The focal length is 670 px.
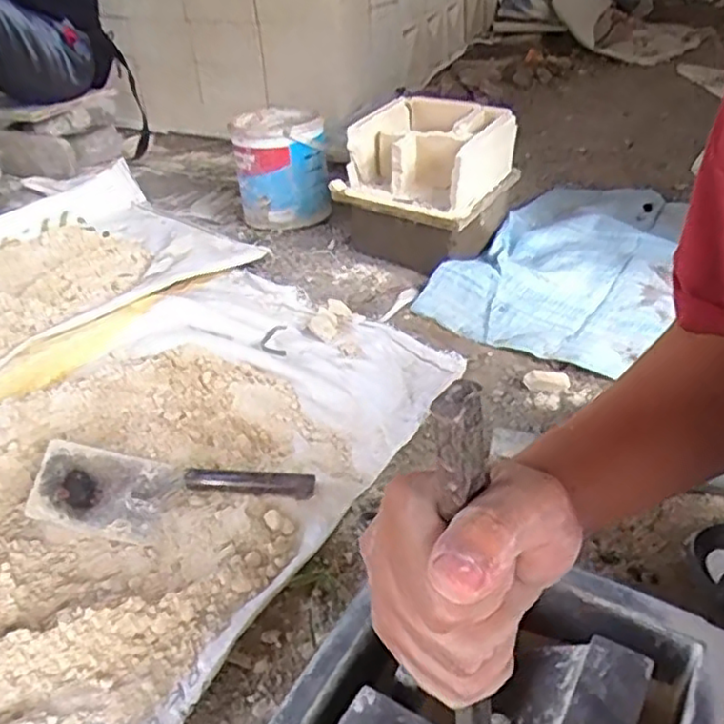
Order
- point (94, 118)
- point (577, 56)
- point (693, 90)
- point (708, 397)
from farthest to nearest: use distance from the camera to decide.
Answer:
point (577, 56)
point (693, 90)
point (94, 118)
point (708, 397)

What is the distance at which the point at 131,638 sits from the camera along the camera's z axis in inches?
23.10

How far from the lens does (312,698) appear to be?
43.4cm

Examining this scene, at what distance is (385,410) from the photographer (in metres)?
0.855

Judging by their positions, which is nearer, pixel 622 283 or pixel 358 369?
pixel 358 369

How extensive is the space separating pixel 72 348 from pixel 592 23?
2420 mm

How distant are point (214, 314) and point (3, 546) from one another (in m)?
0.461

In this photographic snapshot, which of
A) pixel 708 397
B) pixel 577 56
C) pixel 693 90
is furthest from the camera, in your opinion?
pixel 577 56

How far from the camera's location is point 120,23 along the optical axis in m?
1.761

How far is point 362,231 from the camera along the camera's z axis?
48.75 inches

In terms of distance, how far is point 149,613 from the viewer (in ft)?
1.958

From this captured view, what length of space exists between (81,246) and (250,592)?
853 millimetres

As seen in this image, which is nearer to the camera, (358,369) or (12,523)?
(12,523)

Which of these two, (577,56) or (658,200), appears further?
(577,56)

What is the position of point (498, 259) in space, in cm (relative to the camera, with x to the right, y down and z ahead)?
(23.0, -17.2, 112.7)

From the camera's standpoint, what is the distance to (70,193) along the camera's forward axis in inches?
53.32

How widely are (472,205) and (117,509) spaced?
0.700 m

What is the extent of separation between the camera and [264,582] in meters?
0.637

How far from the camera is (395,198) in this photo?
1.112 meters

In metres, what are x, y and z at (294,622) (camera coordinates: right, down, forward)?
(-0.061, 0.238, 0.612)

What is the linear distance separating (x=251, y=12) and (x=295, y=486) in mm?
1562

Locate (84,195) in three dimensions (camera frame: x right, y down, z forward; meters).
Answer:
(-0.567, -0.340, 1.367)

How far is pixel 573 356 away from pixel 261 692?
0.597m
